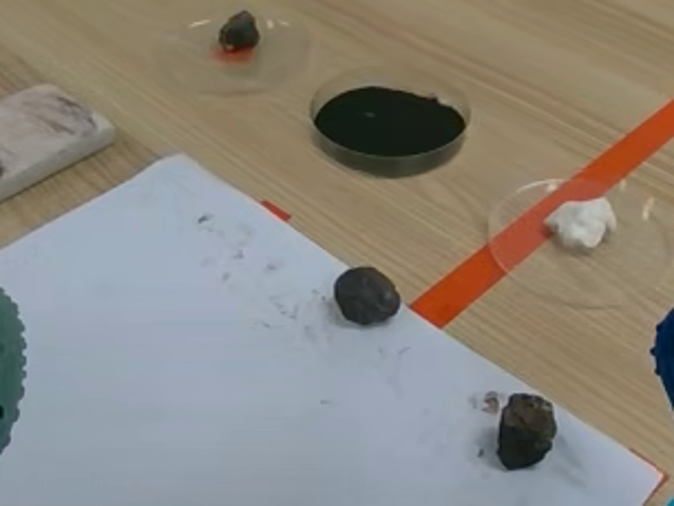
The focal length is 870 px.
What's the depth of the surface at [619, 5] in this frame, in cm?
59.6 centimeters
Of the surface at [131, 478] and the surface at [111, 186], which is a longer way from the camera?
the surface at [111, 186]
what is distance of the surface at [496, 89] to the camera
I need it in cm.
52.2 centimeters
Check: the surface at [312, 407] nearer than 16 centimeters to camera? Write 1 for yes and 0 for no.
0
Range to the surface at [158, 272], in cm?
41.6 centimeters
